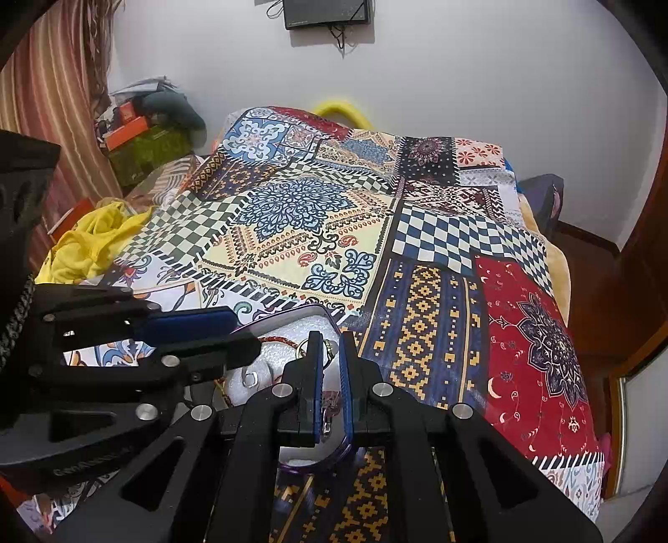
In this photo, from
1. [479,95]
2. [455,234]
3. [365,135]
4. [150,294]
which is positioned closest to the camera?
[150,294]

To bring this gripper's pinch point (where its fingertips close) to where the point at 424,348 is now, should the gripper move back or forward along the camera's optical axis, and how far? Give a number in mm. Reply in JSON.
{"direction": "forward", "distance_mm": 32}

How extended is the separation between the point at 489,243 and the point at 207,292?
12.09 inches

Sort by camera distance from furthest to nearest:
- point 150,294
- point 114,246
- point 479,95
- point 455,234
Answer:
point 479,95 → point 114,246 → point 455,234 → point 150,294

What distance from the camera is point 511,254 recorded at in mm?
241

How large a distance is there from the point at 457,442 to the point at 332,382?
0.086 meters

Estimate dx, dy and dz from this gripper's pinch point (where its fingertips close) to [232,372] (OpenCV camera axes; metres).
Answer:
(-0.060, 0.024, 0.020)

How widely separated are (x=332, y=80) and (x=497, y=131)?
0.861 meters

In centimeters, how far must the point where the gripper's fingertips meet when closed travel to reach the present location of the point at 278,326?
4.7

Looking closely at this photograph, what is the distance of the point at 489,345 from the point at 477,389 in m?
0.036

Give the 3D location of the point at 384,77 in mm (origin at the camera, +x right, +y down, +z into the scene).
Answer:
(279, -941, 933)

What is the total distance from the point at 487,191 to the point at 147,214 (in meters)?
0.826

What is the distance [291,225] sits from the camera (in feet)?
0.830

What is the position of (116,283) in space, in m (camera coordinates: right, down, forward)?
(-0.214, 0.007, 0.200)

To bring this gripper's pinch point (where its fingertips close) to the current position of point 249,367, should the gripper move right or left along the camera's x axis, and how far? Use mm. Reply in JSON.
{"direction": "left", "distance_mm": 48}

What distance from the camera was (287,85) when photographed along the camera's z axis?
42.59 inches

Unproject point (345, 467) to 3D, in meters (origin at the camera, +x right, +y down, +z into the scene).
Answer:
(0.011, 0.106, 0.115)

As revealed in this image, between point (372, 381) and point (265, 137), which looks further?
point (265, 137)

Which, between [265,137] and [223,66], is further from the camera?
[223,66]

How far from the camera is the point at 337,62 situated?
930 millimetres

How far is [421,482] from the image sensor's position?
41mm

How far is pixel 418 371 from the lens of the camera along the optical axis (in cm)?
15.0

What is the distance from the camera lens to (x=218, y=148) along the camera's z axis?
0.464m

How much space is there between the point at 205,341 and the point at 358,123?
4.330 feet

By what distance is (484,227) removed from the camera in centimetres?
27.5

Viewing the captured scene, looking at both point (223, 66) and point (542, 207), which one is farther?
point (223, 66)

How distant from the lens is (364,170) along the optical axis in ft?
1.517
